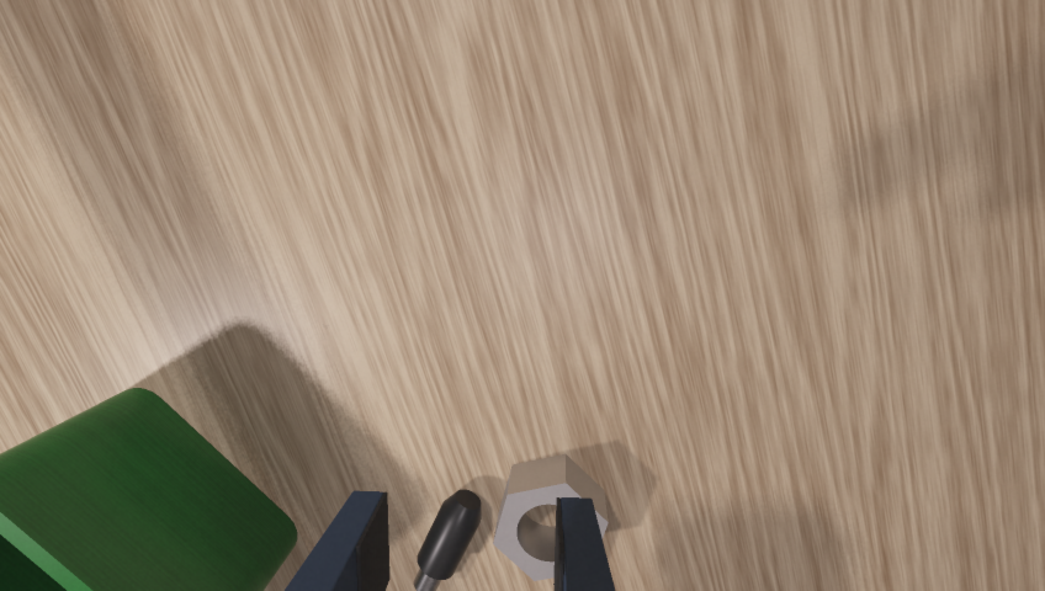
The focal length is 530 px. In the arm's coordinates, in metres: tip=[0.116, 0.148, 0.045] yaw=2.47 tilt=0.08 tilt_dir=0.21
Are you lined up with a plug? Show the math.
Plug: pixel (447, 539)
Going straight down, the gripper lands at: (519, 341)
Gap right in the image ≈ -0.026 m
Gap up in the image ≈ -0.075 m
Image right, in the arm's axes = (cos(yaw), sin(yaw)) = (cos(2.47), sin(2.47)) = (-0.783, 0.622)
Image up, in the arm's axes = (-sin(yaw), cos(yaw)) = (-0.622, -0.783)
Move = gap right * image right + gap up * image up = -0.026 * (-0.783, 0.622) + (-0.075) * (-0.622, -0.783) = (0.067, 0.043) m
Goal = tip + move = (0.116, 0.148) + (0.067, 0.043) = (0.183, 0.191) m
Length of the move = sqrt(0.067^2 + 0.043^2) = 0.080 m
Lined up (within 0.02 m)? 0.080 >= 0.02, so no
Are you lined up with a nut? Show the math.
Nut: pixel (532, 491)
Going straight down, the gripper lands at: (519, 341)
Gap right in the image ≈ 0.007 m
Gap up in the image ≈ -0.051 m
Image right, in the arm's axes = (cos(yaw), sin(yaw)) = (cos(2.47), sin(2.47)) = (-0.783, 0.622)
Image up, in the arm's axes = (-sin(yaw), cos(yaw)) = (-0.622, -0.783)
Move = gap right * image right + gap up * image up = 0.007 * (-0.783, 0.622) + (-0.051) * (-0.622, -0.783) = (0.026, 0.044) m
Goal = tip + move = (0.116, 0.148) + (0.026, 0.044) = (0.142, 0.192) m
Length of the move = sqrt(0.026^2 + 0.044^2) = 0.051 m
Lined up (within 0.02 m)? 0.051 >= 0.02, so no
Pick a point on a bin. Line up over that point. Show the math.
Bin: pixel (133, 507)
Going straight down, the gripper lands at: (519, 341)
Gap right in the image ≈ -0.130 m
Gap up in the image ≈ -0.051 m
Image right, in the arm's axes = (cos(yaw), sin(yaw)) = (cos(2.47), sin(2.47)) = (-0.783, 0.622)
Image up, in the arm's axes = (-sin(yaw), cos(yaw)) = (-0.622, -0.783)
Move = gap right * image right + gap up * image up = -0.130 * (-0.783, 0.622) + (-0.051) * (-0.622, -0.783) = (0.134, -0.041) m
Goal = tip + move = (0.116, 0.148) + (0.134, -0.041) = (0.250, 0.107) m
Length of the move = sqrt(0.134^2 + (-0.041)^2) = 0.140 m
Already lined up (within 0.02 m)? 0.140 >= 0.02, so no
